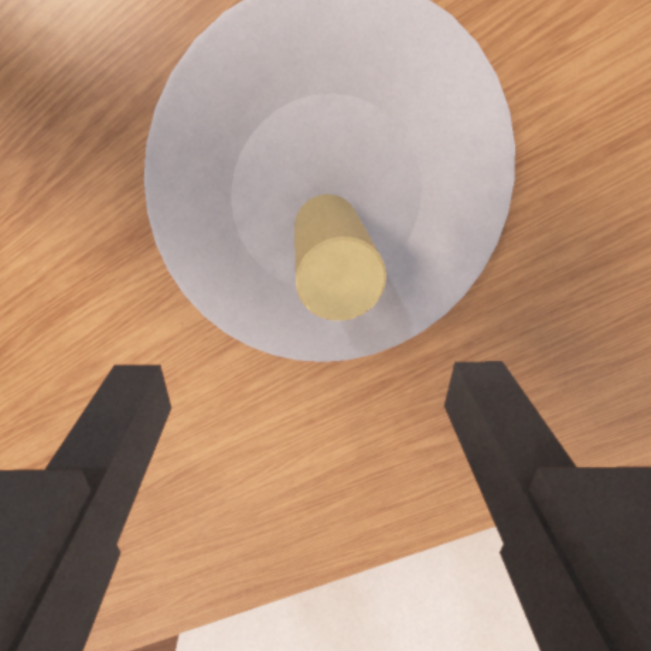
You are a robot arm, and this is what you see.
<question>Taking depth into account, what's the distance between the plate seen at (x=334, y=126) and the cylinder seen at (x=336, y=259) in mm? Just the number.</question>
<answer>87</answer>
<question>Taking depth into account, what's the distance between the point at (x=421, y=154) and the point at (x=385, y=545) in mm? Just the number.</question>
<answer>355</answer>
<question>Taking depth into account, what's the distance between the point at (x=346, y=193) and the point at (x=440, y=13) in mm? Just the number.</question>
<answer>82</answer>
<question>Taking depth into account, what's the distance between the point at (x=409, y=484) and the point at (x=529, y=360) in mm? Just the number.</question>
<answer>146</answer>
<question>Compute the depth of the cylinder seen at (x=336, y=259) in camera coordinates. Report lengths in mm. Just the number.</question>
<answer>154</answer>
